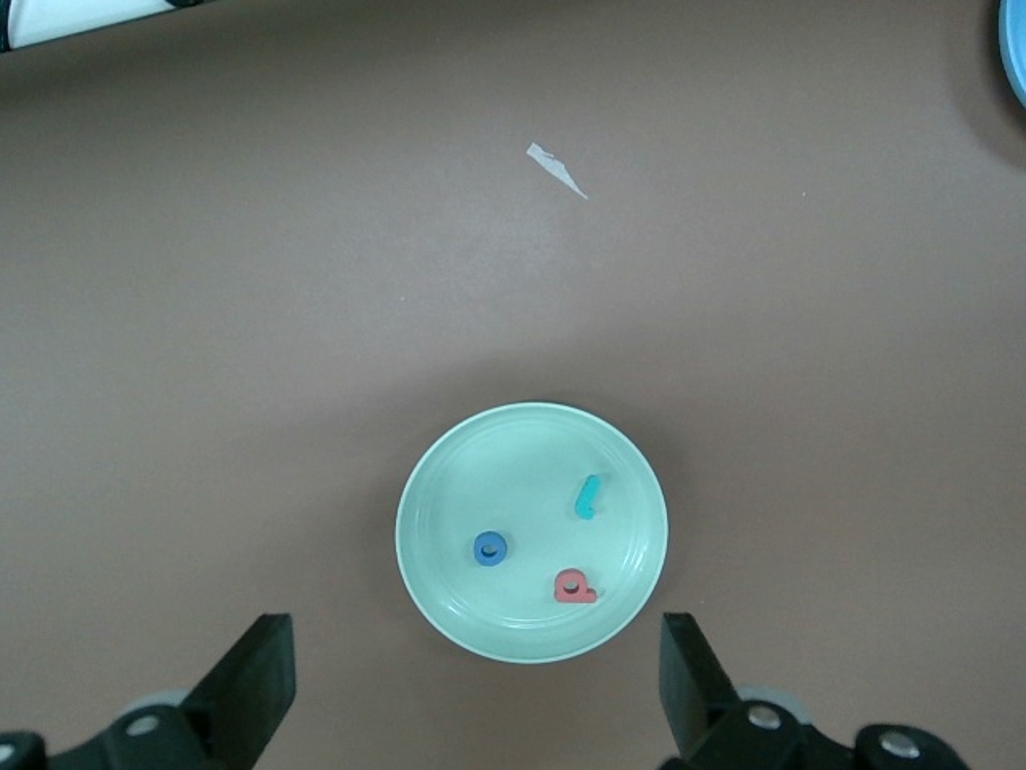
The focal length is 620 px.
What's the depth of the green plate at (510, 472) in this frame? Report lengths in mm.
Looks like 466 millimeters.
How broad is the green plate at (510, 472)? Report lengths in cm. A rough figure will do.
Approximately 20 centimeters.
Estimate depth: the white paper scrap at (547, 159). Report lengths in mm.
446 millimeters.
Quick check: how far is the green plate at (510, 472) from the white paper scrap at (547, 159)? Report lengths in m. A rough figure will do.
It's about 0.23 meters.
